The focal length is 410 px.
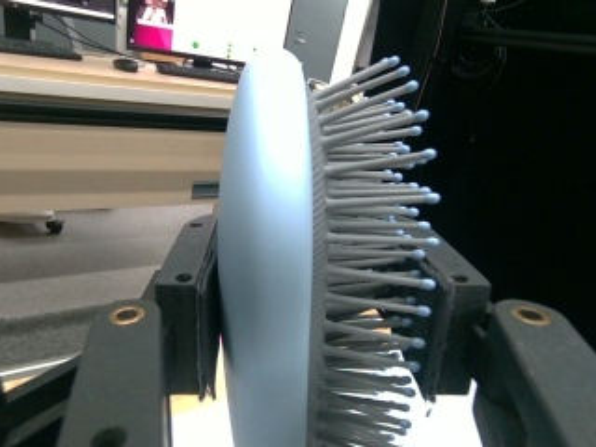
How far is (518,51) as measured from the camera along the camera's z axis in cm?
119.6

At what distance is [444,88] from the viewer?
1.290 meters

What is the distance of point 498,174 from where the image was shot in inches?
51.22

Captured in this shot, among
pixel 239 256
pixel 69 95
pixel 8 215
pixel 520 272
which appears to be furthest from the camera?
pixel 8 215

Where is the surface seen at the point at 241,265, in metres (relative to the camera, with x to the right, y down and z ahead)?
(-0.010, 0.008, 0.073)

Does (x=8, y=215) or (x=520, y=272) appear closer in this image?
(x=520, y=272)

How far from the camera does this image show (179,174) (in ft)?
4.425

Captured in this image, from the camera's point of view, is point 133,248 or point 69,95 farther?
point 133,248

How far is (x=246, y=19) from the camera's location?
1.519 meters

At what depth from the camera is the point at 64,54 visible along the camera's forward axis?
1.188m

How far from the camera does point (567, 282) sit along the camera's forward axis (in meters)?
1.137

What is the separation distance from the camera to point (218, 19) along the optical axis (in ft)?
4.836

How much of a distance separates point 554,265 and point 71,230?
5.800 feet

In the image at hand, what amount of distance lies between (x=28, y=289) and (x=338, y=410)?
153.0 centimetres

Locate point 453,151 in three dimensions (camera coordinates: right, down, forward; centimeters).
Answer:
(51.7, -24.1, 140.4)

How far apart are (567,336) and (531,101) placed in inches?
51.81

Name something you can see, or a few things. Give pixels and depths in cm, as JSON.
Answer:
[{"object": "bristles", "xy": [373, 261], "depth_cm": 8.8}, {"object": "desk", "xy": [6, 140], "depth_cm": 102.1}]

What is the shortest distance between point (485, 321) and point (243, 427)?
51 mm
